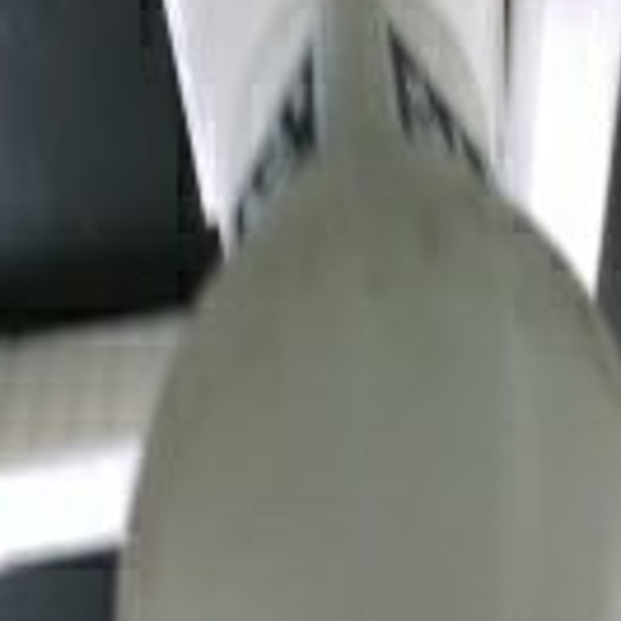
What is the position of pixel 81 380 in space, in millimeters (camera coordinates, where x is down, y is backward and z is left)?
(12, -222, 66)

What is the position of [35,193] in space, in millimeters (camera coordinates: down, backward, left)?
(-18, -216, 77)

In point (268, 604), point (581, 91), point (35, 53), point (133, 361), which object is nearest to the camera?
point (268, 604)

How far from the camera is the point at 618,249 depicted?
9.23 inches

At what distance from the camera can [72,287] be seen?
0.228 m

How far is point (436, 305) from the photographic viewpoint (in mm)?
75

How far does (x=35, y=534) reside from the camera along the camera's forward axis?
21.9 cm

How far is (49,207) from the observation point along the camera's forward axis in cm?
21.8

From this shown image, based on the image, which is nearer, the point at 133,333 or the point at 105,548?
the point at 133,333

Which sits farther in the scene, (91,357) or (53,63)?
(91,357)

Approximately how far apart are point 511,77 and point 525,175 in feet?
0.050

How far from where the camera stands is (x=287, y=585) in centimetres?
6.7

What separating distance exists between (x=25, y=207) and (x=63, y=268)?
0.014 metres

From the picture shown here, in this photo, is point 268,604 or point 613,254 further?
point 613,254

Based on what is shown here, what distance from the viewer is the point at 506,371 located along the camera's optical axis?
2.85 inches

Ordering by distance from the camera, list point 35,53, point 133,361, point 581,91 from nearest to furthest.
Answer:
point 581,91 → point 35,53 → point 133,361

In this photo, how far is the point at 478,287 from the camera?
76mm

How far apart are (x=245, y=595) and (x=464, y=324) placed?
0.026 m

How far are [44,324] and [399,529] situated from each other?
0.186 m

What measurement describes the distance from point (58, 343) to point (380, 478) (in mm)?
181

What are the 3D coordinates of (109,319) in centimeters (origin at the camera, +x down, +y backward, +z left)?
(0.2, -23.3, 6.1)

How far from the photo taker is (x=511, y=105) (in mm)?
190
